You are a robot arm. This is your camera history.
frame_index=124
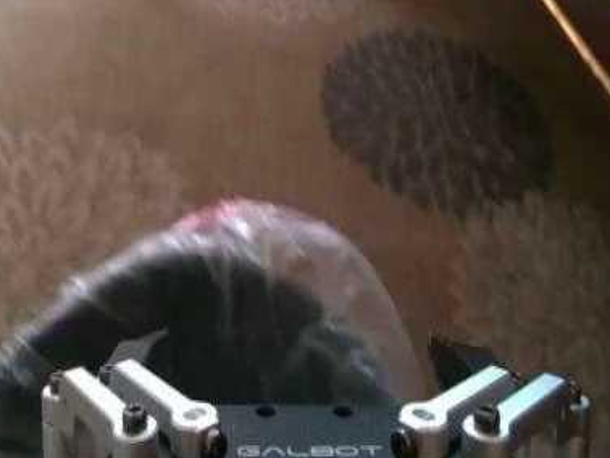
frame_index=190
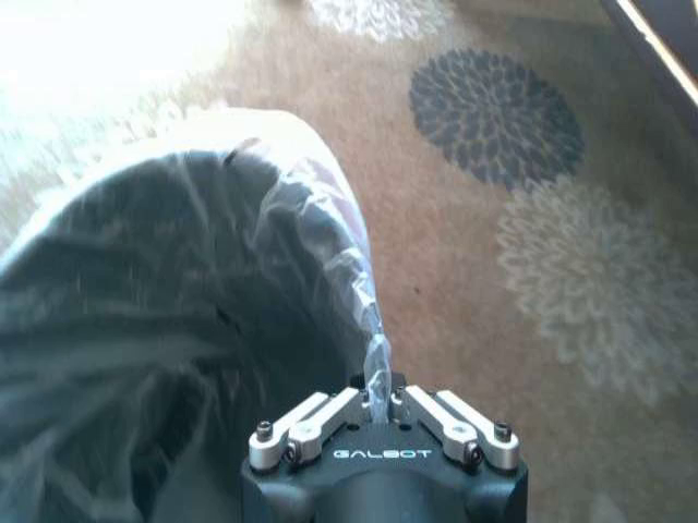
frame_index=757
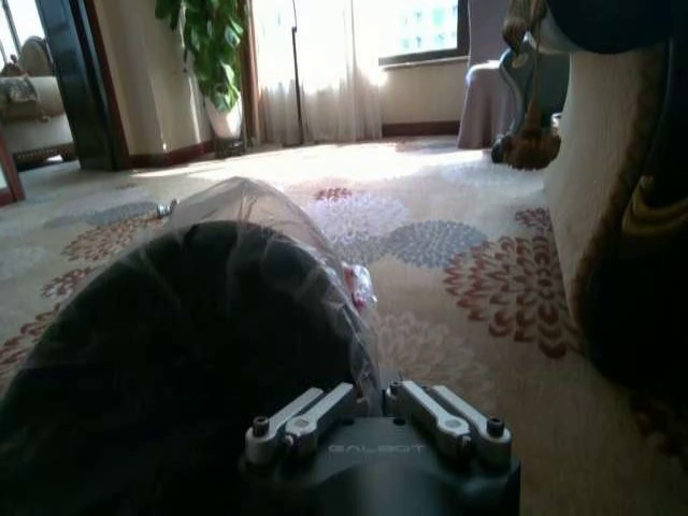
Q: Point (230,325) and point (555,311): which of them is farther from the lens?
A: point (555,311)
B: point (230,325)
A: A: point (555,311)
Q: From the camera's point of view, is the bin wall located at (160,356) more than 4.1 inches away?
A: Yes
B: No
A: A: Yes
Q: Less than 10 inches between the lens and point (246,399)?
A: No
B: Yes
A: B: Yes
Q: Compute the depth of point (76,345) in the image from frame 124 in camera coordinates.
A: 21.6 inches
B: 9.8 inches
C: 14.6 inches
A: B: 9.8 inches
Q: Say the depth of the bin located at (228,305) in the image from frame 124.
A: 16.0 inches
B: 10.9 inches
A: B: 10.9 inches
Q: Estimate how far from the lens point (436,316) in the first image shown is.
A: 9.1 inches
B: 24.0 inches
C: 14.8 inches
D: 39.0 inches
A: B: 24.0 inches
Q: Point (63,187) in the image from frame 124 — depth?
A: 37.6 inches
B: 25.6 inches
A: B: 25.6 inches
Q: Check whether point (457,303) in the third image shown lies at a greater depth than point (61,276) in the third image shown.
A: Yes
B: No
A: B: No
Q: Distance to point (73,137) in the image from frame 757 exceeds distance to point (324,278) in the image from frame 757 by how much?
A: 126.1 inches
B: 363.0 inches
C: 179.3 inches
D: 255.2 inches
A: A: 126.1 inches
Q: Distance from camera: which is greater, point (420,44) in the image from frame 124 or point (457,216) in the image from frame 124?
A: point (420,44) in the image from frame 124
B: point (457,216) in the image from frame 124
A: A: point (420,44) in the image from frame 124
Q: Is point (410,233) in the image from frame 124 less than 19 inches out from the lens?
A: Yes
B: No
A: B: No
